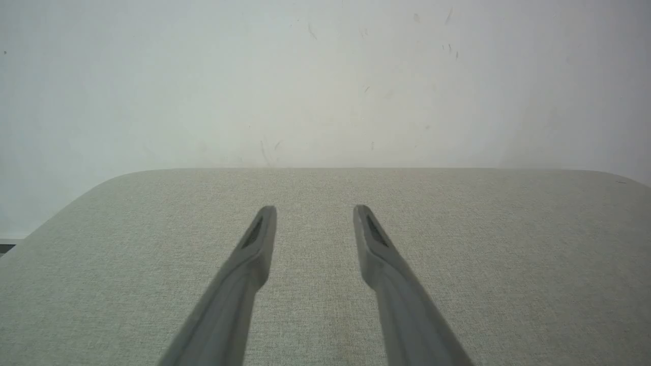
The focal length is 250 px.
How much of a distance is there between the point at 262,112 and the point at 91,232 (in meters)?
0.37

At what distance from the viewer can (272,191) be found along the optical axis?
1.229ft

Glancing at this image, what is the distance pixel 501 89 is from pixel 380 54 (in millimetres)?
286

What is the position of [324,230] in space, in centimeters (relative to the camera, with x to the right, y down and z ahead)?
(0.1, 6.2, 28.9)

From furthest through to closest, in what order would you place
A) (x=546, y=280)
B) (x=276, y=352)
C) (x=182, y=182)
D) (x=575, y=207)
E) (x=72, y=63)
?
1. (x=72, y=63)
2. (x=182, y=182)
3. (x=575, y=207)
4. (x=546, y=280)
5. (x=276, y=352)

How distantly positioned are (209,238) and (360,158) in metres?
0.42

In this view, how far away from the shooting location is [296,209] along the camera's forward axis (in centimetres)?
33.0

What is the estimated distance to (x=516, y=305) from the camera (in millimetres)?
205

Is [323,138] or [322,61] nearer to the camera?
[322,61]

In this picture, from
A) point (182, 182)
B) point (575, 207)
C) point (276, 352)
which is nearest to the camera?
point (276, 352)

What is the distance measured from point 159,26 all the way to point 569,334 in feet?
2.35

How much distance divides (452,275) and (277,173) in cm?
30.1

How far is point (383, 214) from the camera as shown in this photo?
31.5cm

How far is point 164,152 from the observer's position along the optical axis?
610mm

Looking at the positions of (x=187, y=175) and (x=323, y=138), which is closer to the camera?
(x=187, y=175)

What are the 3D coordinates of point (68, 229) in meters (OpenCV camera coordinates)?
(-0.323, 0.067, 0.304)

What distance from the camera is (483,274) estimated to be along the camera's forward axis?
232 mm

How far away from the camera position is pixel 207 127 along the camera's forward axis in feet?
1.90

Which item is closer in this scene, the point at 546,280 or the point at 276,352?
the point at 276,352

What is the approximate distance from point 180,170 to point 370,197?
34.7 centimetres

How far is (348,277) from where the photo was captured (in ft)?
0.76

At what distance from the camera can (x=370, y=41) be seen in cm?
49.1

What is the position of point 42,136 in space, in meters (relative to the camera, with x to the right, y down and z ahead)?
(-0.688, -0.098, 0.580)
